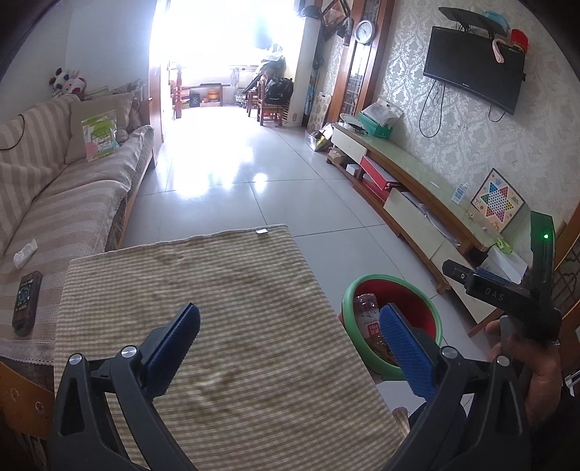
Query: Where along the depth axis is the point at (295, 246), counting from the camera, in centimeters? Format: JSON
Result: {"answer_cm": 47.4}
Query: At what distance from the camera does the point at (390, 206) appear, in centimeters? Format: JSON
Result: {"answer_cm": 130.4}
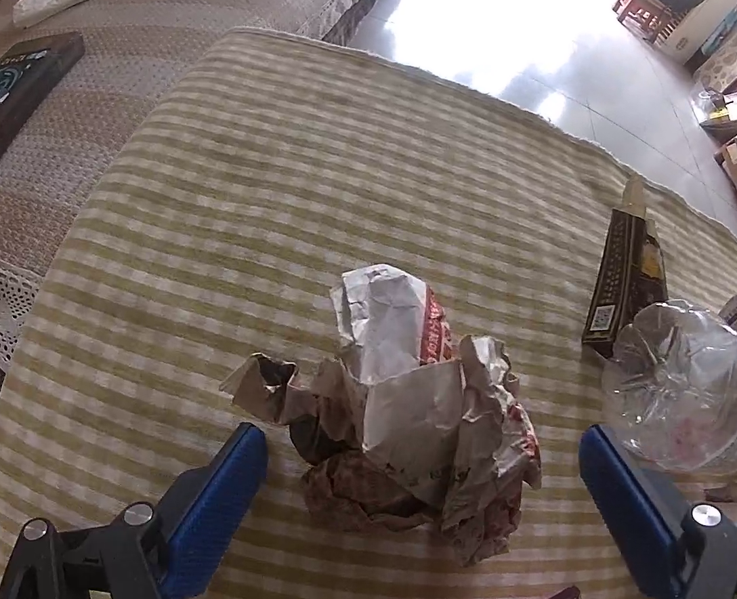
Query: Where along the depth axis is the point at (448, 66), counting from the camera, in centimeters? Format: JSON
Result: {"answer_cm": 101.6}
Query: At what distance from the camera does the point at (116, 133) appear, in centimeters? Format: JSON
Result: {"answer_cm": 23.4}
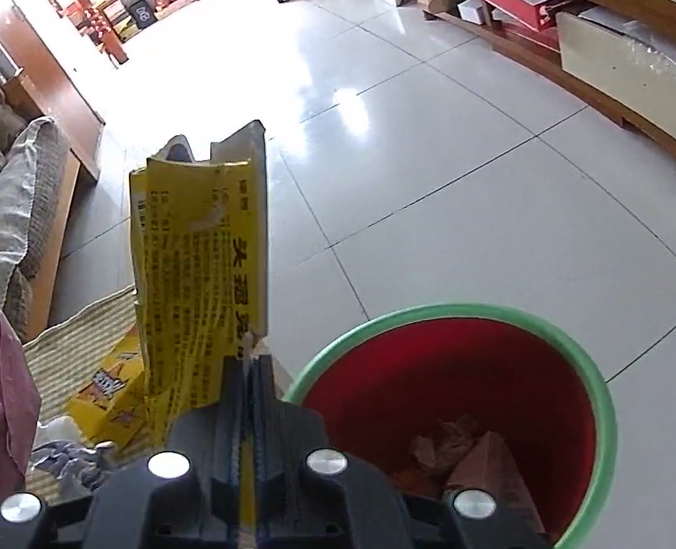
Query: Where along the depth axis is the point at (400, 256), counting from the camera, in centimeters? Format: JSON
Result: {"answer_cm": 100.4}
Query: At what distance from the camera does the point at (528, 38) appear, in centimeters? Format: JSON
Result: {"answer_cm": 118.8}
